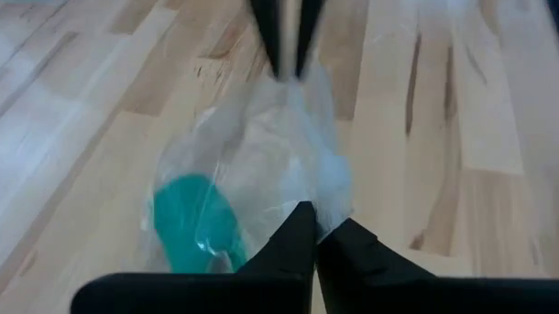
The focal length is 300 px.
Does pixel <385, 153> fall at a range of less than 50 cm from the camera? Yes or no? Yes.
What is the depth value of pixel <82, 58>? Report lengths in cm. About 33.6 cm.
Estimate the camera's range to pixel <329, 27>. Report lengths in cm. About 33.8 cm.
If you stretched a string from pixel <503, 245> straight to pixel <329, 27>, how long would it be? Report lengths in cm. About 26.7 cm.
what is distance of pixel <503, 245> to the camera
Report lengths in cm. About 20.0 cm.
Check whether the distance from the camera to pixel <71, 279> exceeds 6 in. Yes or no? Yes.
